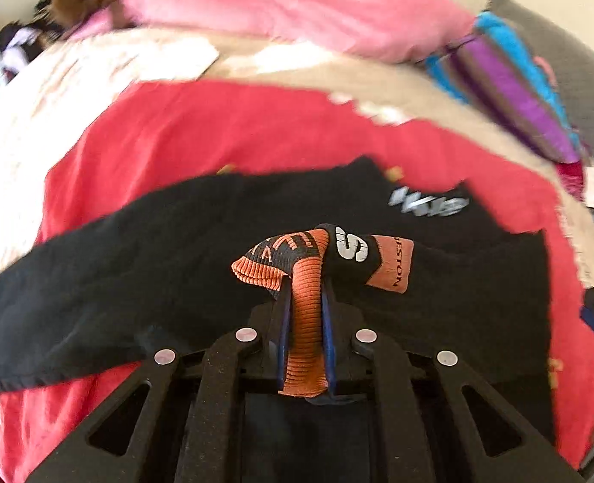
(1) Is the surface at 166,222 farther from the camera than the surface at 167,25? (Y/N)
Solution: N
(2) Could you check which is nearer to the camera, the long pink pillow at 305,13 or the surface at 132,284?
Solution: the surface at 132,284
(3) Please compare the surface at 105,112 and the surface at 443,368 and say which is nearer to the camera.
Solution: the surface at 443,368
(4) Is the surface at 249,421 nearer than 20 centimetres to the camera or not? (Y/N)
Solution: Y
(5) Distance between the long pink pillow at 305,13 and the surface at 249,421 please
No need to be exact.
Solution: 65 centimetres
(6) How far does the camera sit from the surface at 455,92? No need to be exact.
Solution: 52 centimetres
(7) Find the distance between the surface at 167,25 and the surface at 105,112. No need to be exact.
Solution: 47 centimetres
